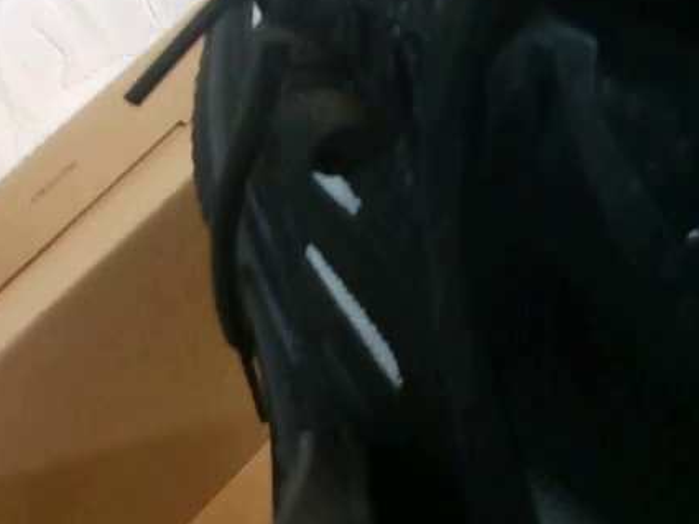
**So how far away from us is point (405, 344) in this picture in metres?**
0.100 metres.

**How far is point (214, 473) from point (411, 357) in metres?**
0.285 metres.

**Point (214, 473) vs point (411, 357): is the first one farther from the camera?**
Yes.

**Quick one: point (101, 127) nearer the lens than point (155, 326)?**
No.

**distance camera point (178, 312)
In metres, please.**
0.333 metres.

